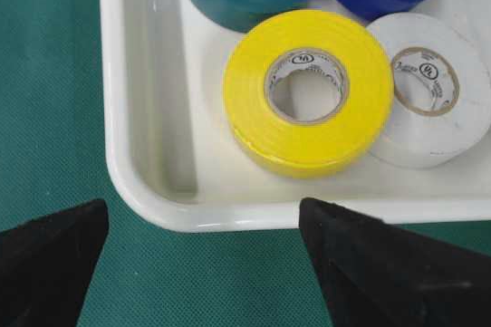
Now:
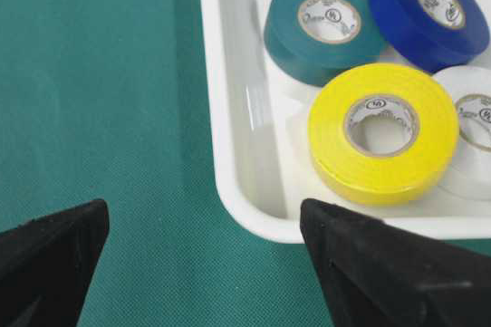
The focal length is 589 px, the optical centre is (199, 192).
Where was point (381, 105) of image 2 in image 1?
[309, 60]
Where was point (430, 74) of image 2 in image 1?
[366, 24]
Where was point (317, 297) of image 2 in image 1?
[227, 284]
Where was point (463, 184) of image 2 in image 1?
[396, 151]
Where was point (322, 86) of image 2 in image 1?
[243, 34]
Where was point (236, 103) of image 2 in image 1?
[140, 54]
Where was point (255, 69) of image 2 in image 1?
[168, 8]
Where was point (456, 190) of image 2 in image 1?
[387, 158]
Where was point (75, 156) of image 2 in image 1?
out of view
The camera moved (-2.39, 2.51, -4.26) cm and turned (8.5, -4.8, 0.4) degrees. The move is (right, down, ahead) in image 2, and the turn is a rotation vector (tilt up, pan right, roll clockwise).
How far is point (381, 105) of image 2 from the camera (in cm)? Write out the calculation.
Match in image 1: (309, 60)
Lens distortion: small
Corrected for the turn = (309, 60) rotated by (-8.5, 4.8, -0.4) degrees = (357, 147)
Shift in y = 147 - 105 = 42 px
Pixels from centre = 147 - 192 = -45 px
Depth = (focal length × move down - pixels from centre × move ahead) / shift = (589 × 2.51 - (-45) × (-4.26)) / 42 = (1478.39 - 191.7) / 42 = 1286.69 / 42 = 30.6 cm
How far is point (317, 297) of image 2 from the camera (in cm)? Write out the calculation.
Match in image 1: (227, 284)
Lens distortion: small
Corrected for the turn = (227, 284) rotated by (-8.5, 4.8, -0.4) degrees = (280, 377)
Shift in y = 377 - 297 = 80 px
Pixels from centre = 377 - 192 = 185 px
Depth = (focal length × move down - pixels from centre × move ahead) / shift = (589 × 2.51 - 185 × (-4.26)) / 80 = (1478.39 - (-788.1)) / 80 = 2266.49 / 80 = 28.3 cm
